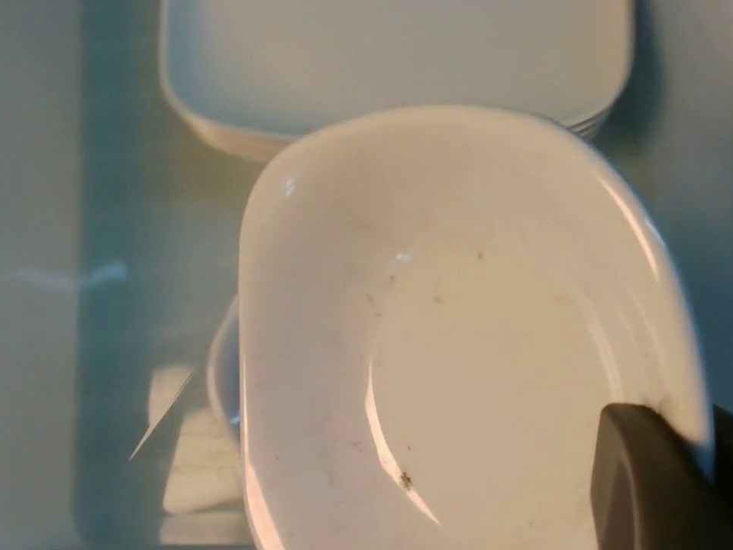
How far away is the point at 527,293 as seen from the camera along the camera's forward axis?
13.5 cm

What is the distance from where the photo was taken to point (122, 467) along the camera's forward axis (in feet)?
1.275

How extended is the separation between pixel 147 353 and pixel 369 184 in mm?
297

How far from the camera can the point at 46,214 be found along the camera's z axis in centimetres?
42.9

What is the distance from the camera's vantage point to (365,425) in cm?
15.7

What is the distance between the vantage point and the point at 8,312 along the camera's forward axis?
16.40 inches

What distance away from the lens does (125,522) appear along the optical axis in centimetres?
38.1

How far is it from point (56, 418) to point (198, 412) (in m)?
0.084

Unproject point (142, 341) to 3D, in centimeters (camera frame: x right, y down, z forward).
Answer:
(-12.9, 3.9, 40.4)

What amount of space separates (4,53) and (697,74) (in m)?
0.412

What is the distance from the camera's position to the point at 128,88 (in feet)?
1.461

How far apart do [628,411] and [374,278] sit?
6.4 cm

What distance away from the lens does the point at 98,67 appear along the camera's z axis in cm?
45.2

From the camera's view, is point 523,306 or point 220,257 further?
point 220,257

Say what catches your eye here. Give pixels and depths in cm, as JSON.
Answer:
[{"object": "small white dish", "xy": [435, 328], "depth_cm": 14.8}]

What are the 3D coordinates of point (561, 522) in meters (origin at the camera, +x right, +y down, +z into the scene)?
(0.038, 0.048, 0.133)

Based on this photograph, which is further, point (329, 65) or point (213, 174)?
point (213, 174)

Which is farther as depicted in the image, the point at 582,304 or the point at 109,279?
the point at 109,279
